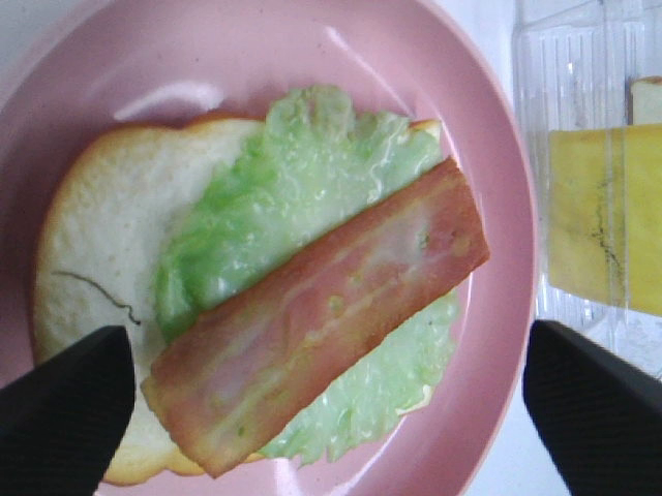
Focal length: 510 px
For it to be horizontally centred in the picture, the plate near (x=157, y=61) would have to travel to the right.
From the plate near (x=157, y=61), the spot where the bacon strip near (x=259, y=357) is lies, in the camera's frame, 26 millimeters right, 81 millimeters down and 7 millimeters forward.
